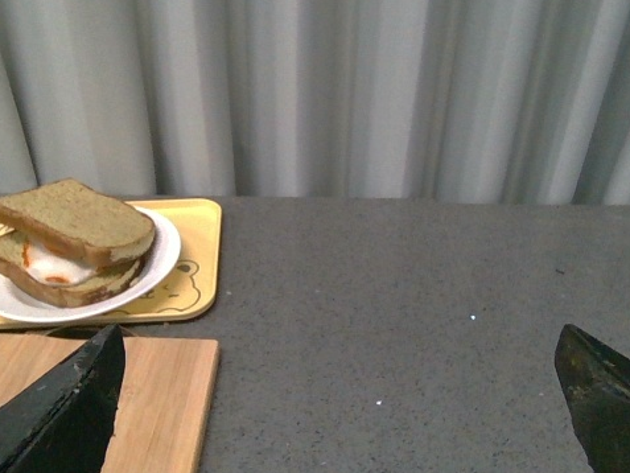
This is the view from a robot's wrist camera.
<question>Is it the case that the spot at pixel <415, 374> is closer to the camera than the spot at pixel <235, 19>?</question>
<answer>Yes</answer>
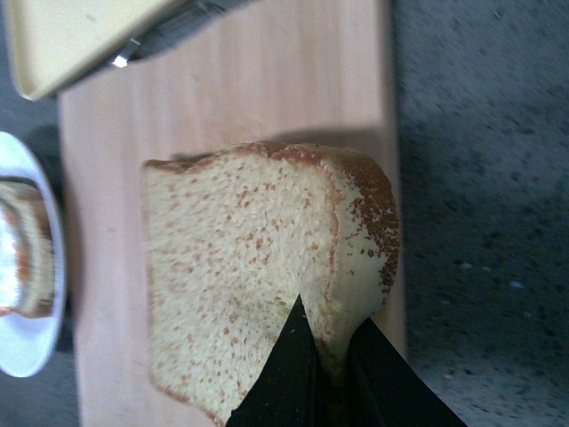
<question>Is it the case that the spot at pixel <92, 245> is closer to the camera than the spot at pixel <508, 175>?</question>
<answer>No</answer>
